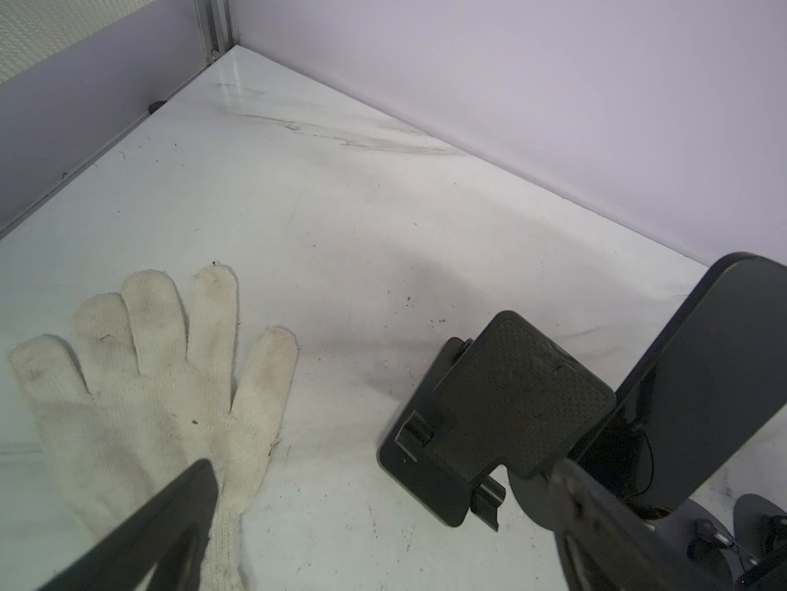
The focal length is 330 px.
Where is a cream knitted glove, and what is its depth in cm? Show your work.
Pixel: (127, 427)
Endpoints: (17, 382), (272, 443)
Size in pixels = √((272 - 17)² + (443 - 382)²) = 262 px
Physical size ≈ 15.6 cm
Distance = focal length · physical size / size in pixels = 330 · 15.6 / 262 = 19.6 cm
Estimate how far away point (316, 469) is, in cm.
22.1
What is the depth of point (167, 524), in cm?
7.4
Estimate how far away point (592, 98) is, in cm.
35.9
